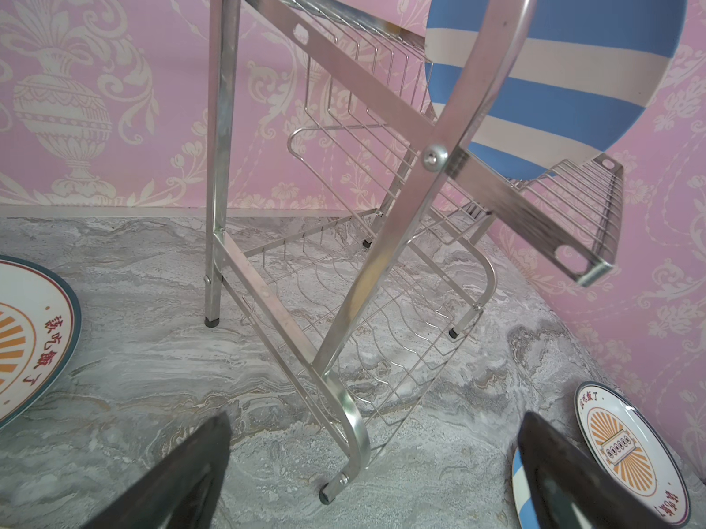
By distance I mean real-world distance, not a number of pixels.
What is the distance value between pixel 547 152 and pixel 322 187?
0.42 metres

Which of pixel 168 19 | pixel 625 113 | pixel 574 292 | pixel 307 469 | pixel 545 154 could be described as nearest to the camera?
pixel 625 113

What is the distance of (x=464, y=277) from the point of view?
25.69 inches

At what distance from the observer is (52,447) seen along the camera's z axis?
0.893 feet

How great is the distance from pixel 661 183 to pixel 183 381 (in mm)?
880

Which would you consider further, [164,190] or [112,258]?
[164,190]

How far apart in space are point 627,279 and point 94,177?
3.249ft

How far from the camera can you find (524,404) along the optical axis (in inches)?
18.64

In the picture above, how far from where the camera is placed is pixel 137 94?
15.15 inches

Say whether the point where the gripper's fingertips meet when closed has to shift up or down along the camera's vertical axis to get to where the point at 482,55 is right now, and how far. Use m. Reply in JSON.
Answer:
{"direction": "up", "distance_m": 0.113}

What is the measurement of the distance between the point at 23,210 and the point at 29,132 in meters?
0.09

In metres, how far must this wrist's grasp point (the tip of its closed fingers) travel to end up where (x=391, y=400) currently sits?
0.33

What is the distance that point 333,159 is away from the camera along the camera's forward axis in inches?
22.36

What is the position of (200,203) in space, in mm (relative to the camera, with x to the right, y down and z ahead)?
(-255, -97, 522)

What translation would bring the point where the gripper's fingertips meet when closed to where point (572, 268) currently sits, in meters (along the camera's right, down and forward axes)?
(0.075, -0.048, 0.010)

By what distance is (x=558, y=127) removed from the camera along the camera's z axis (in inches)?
10.20

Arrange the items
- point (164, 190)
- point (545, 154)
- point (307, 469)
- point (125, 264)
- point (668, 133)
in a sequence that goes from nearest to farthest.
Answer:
point (545, 154) → point (307, 469) → point (125, 264) → point (164, 190) → point (668, 133)

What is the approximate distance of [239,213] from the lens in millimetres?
537

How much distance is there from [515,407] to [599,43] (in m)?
0.46

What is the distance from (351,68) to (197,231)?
0.41m

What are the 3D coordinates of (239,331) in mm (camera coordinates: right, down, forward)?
(-143, 80, 393)

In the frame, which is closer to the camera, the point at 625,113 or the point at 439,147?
the point at 439,147

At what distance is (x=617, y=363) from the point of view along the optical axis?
2.102ft

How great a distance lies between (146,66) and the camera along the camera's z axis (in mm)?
369

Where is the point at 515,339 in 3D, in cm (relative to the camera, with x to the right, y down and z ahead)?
(32.6, 14.1, 57.2)

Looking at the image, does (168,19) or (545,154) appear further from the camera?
(168,19)

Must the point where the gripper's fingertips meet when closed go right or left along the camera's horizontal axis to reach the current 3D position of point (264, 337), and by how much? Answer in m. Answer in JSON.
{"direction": "left", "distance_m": 0.098}
